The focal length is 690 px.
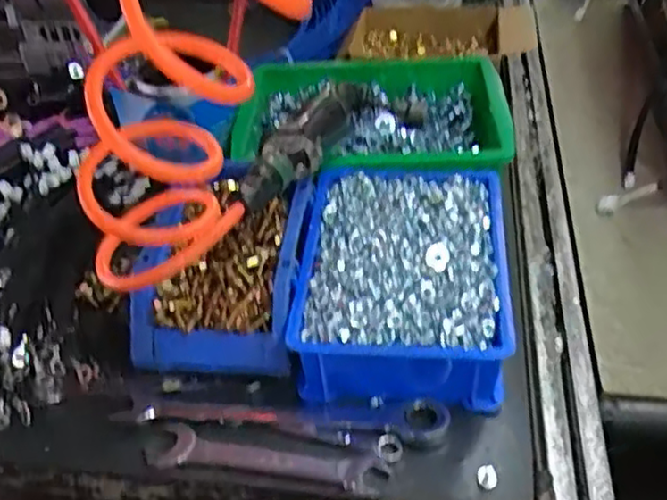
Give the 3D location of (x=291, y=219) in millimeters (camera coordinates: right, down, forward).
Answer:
(-32, -23, 521)

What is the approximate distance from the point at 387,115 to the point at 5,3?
1.364 feet

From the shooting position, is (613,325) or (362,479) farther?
(613,325)

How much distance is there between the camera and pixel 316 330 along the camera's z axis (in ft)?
1.503

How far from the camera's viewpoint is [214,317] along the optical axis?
19.52 inches

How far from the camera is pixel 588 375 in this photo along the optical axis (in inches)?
19.92

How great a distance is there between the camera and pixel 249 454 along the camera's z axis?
1.504ft

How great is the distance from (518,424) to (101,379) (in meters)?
0.298

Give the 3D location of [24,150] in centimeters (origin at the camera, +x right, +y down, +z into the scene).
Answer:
(-29.9, -9.6, 66.9)

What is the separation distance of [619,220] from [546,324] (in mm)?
145

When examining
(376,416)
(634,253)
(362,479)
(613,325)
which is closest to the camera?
(362,479)

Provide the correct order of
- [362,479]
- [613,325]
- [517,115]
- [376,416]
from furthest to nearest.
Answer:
[517,115] > [613,325] > [376,416] > [362,479]

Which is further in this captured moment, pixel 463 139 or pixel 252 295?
pixel 463 139

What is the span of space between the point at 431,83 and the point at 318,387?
361 mm

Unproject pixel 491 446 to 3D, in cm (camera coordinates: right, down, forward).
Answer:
(10.4, 12.9, 45.3)

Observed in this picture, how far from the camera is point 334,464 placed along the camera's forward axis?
1.466 ft

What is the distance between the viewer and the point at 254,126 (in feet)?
2.193

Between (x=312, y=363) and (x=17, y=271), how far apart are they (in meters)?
0.297

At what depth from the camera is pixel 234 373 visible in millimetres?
491

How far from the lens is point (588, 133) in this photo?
28.61 inches

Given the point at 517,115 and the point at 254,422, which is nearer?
the point at 254,422

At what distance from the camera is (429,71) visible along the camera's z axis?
2.306 feet

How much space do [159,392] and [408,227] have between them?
0.219m
